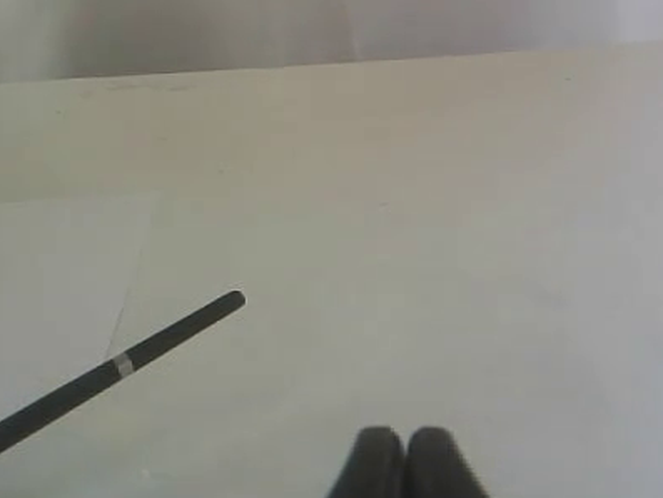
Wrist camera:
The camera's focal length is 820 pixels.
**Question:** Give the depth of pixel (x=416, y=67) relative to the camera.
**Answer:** 72.8 cm

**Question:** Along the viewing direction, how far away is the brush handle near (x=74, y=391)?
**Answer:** 34.0 cm

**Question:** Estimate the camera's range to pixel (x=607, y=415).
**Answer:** 34.7 cm

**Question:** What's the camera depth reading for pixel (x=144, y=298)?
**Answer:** 45.0 cm

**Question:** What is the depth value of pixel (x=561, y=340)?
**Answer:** 39.2 cm

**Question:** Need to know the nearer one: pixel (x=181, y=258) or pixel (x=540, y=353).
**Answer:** pixel (x=540, y=353)

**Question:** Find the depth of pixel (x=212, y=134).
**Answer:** 62.9 cm

